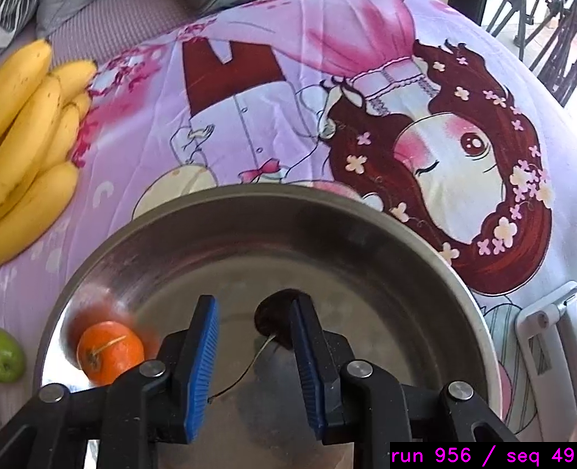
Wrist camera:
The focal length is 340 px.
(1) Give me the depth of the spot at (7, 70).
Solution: Approx. 15.0 centimeters
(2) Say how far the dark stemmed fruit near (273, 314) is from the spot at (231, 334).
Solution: Approx. 3.4 centimeters
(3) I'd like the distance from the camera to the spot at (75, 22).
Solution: Approx. 34.1 centimeters
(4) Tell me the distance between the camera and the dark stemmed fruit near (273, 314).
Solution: Approx. 15.4 centimeters
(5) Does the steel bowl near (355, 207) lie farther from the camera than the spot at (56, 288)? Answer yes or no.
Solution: No
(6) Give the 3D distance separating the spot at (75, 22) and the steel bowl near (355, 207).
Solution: Approx. 47.7 centimeters
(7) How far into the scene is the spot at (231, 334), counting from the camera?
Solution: Approx. 17.3 centimeters
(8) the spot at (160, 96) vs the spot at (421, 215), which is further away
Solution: The spot at (160, 96)
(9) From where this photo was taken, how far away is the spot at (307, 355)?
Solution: Approx. 9.0 centimeters
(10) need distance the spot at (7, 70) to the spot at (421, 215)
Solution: Approx. 28.7 centimeters
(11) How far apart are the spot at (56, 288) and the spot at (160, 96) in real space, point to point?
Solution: Approx. 17.5 centimeters
